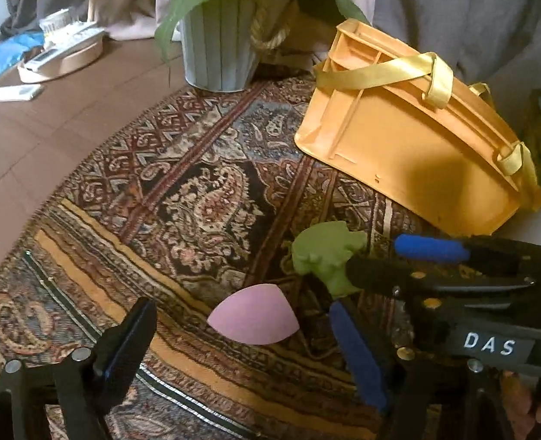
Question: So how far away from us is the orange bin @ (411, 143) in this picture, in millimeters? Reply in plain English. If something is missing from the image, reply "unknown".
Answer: I'd estimate 227 millimeters.

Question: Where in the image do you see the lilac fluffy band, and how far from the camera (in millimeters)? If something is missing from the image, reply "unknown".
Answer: unknown

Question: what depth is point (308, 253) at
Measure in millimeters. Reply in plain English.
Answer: Somewhere near 181 millimeters.

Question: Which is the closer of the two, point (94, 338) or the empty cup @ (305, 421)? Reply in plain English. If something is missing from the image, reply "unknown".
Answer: unknown

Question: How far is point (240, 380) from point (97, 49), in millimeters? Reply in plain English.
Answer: roughly 534 millimeters

